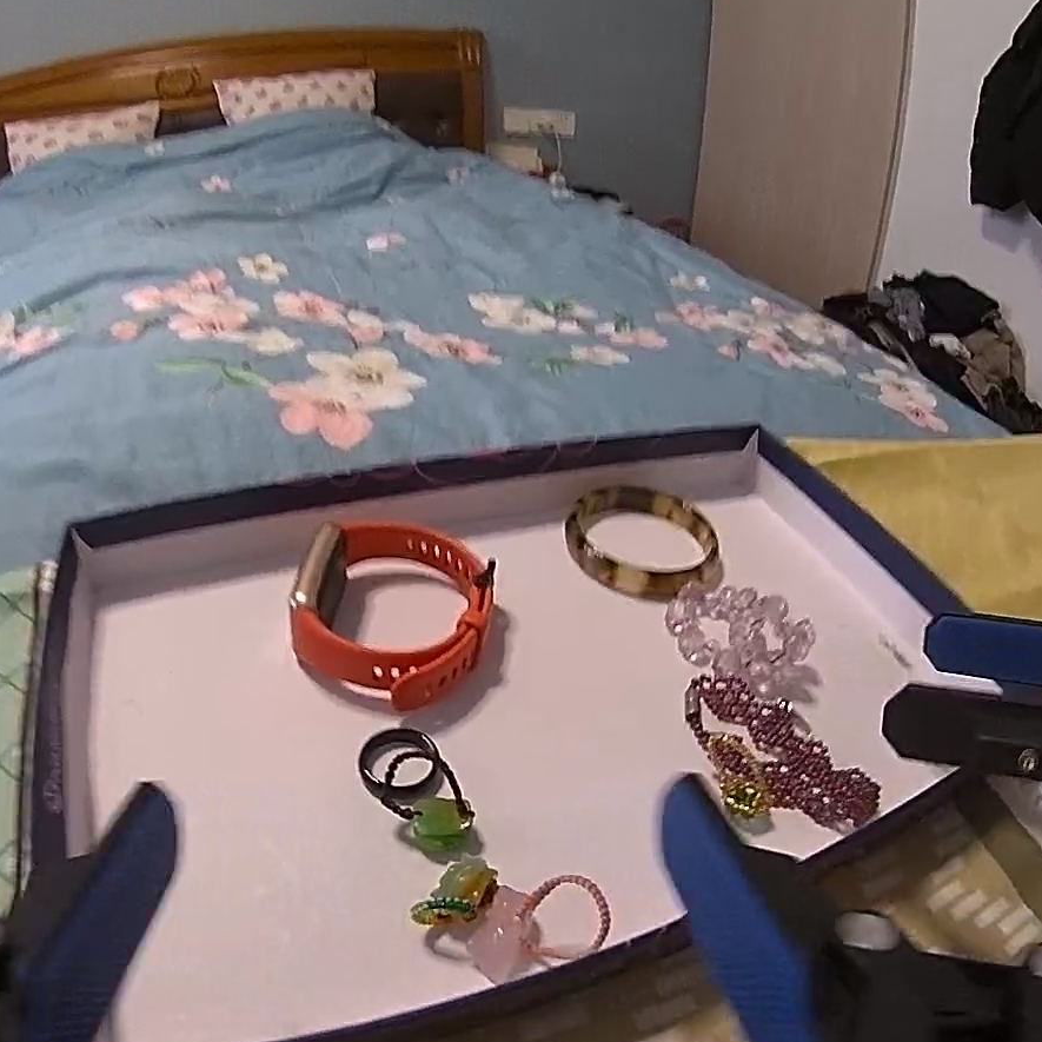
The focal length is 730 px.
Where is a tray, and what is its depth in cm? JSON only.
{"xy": [281, 954], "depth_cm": 15.6}
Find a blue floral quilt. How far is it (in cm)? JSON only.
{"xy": [294, 294], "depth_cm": 73.7}
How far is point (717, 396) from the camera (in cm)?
59.9
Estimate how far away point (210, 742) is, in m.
0.204
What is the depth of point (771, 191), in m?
1.901
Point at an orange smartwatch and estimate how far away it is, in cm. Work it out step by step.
Location: (419, 677)
Endpoints: (300, 568), (481, 650)
Size in the image = sqrt((481 - 300)^2 + (650 - 568)^2) = 199 px
True size: about 6.1 cm
Distance from the camera = focal length * true size / size in the image = 730 * 6.1 / 199 = 22.4 cm
